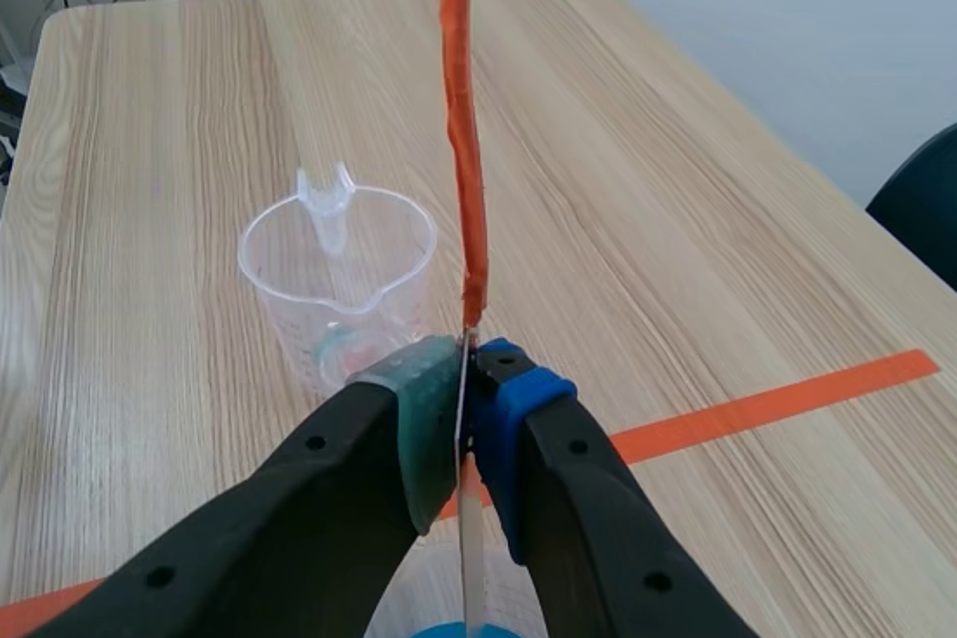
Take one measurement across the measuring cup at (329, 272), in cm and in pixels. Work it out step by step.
True size ~ 9.5 cm
Opposite edges: (267, 313), (425, 212)
Apparent size = sqrt((425 - 267)**2 + (313 - 212)**2) = 188 px
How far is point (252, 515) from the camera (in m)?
0.072
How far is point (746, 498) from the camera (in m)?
0.350
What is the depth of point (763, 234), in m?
0.498
